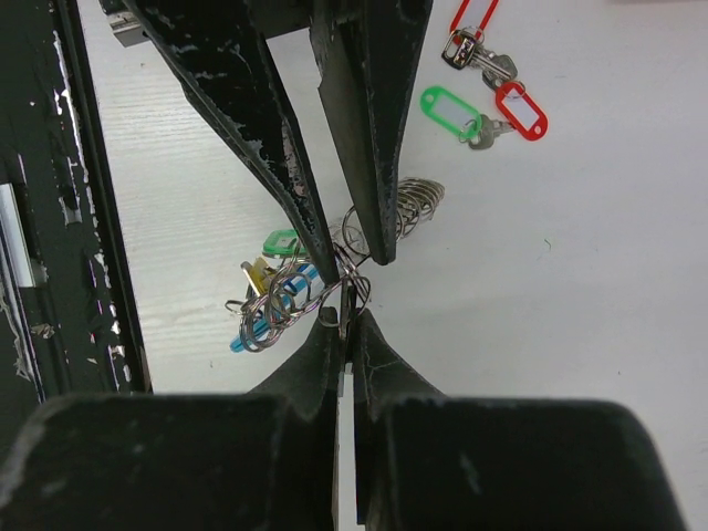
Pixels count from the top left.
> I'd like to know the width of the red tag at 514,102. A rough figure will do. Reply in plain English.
I'd put it at 2 cm.
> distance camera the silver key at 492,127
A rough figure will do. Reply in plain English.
It's roughly 31 cm from the lens.
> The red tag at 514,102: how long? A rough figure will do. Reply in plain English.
Best guess, 5 cm.
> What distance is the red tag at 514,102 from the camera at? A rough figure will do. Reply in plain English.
Approximately 31 cm.
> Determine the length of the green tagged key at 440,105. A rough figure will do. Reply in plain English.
About 5 cm.
